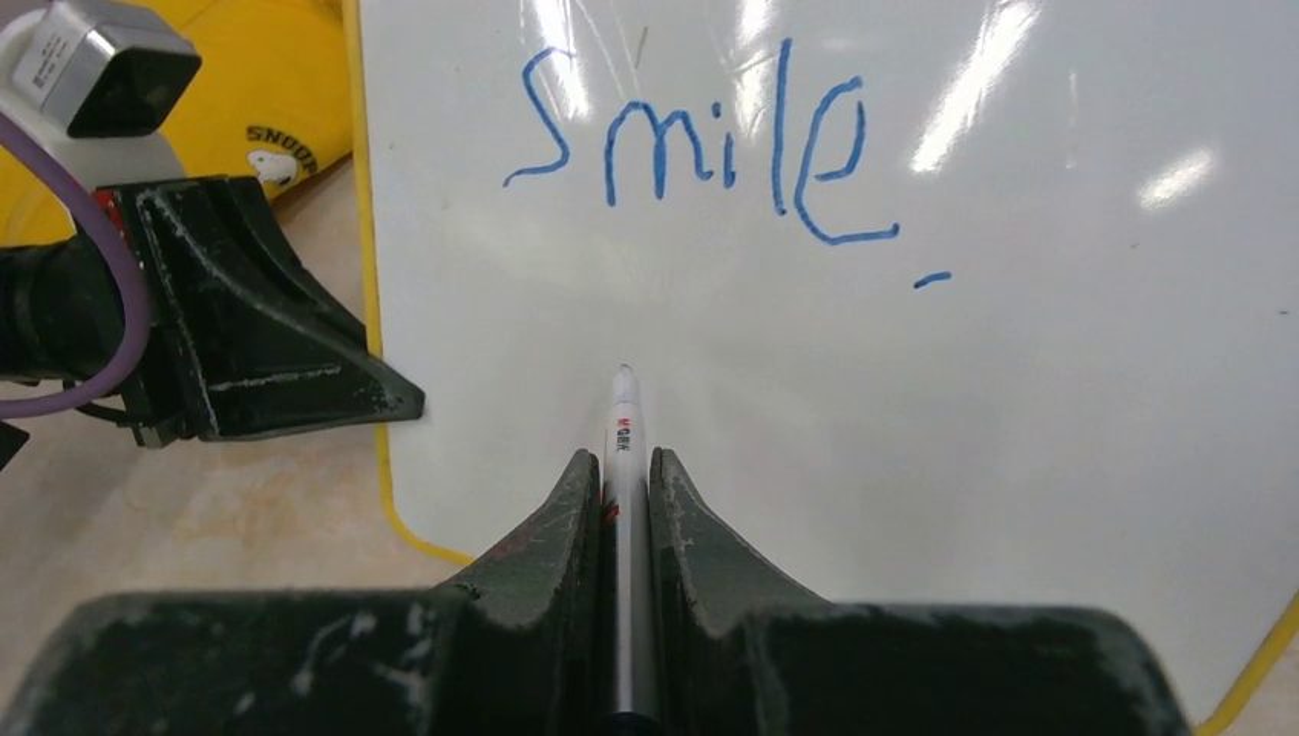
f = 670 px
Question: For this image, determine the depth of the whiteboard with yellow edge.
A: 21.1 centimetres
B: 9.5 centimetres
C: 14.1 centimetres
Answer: A

